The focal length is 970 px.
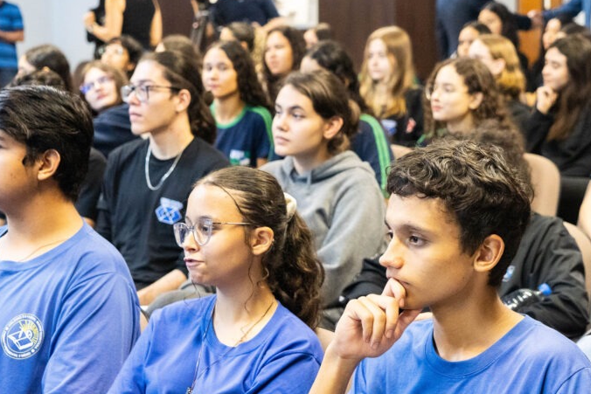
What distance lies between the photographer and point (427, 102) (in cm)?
420

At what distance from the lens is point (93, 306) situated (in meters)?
1.83

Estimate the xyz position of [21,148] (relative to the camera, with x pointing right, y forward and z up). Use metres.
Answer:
(-0.55, 1.97, 0.10)

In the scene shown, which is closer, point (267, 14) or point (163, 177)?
point (163, 177)

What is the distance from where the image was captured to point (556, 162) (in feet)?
14.0

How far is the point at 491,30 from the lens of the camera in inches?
258

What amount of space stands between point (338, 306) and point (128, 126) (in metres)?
1.79

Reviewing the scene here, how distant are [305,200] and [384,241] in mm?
275

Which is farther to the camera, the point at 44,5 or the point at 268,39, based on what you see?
the point at 44,5

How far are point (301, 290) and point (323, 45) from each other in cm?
287

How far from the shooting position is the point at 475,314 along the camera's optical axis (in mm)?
1394

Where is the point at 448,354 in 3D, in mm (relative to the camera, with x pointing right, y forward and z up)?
(223, 1411, -230)

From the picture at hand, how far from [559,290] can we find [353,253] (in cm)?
62

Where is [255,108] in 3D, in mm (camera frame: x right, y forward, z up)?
(-175, 4264, 389)

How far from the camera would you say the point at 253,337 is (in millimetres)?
1740

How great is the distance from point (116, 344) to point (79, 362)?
78 mm

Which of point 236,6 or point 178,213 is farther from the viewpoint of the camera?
point 236,6

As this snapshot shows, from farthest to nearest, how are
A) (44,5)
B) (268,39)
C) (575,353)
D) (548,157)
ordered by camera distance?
(44,5) > (268,39) > (548,157) > (575,353)

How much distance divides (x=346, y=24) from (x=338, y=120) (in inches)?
234

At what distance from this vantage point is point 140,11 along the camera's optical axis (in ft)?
23.4

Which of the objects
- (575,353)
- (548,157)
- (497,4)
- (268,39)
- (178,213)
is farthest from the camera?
(497,4)

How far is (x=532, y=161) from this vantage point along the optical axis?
10.4 ft

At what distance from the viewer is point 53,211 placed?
199 centimetres
